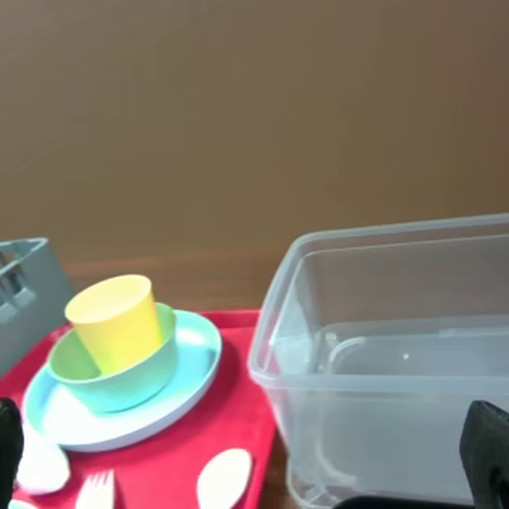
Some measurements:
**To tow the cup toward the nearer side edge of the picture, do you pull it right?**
no

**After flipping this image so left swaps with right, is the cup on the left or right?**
right

